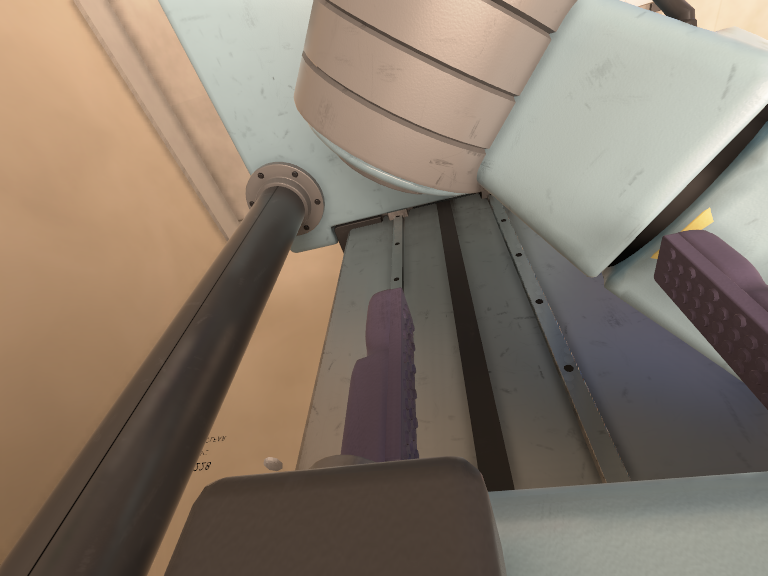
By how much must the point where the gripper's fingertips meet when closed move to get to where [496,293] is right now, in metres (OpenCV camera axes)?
(0.081, -0.001, 0.170)

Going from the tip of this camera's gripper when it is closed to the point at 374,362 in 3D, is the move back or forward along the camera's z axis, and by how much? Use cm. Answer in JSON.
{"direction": "back", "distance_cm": 2.7}

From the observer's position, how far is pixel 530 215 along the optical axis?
14.9 centimetres

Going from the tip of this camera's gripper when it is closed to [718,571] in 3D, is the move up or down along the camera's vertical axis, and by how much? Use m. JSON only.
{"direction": "down", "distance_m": 0.025}

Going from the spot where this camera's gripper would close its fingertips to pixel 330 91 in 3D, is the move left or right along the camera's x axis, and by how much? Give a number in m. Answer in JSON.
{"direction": "left", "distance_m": 0.031}

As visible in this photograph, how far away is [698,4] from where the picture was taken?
1.011 m

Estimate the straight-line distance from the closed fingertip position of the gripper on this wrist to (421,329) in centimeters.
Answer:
16.6

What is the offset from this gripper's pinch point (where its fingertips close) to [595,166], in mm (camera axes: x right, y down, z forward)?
(66, -48, 9)

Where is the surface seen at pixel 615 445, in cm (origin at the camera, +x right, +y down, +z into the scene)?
(11.7, 7.9, 18.2)

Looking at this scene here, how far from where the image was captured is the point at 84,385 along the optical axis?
2.676ft

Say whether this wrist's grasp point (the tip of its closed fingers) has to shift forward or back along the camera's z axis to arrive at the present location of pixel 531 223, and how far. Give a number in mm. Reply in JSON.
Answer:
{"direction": "forward", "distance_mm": 32}

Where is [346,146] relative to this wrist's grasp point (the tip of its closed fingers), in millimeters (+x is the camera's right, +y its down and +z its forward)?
(-25, -66, 37)

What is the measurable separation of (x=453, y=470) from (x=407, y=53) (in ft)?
0.460

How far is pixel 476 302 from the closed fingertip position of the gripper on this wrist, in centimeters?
18.1

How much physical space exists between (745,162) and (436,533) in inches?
5.21

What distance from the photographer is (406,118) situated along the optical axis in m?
0.143

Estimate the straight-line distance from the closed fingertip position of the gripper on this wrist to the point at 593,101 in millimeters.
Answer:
95

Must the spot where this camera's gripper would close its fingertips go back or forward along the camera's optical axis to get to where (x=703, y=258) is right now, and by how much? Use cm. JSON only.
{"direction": "back", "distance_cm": 3.0}

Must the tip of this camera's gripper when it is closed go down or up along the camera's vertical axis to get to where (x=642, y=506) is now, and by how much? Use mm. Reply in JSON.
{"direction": "down", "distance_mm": 22}

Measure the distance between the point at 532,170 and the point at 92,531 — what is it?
0.225 meters
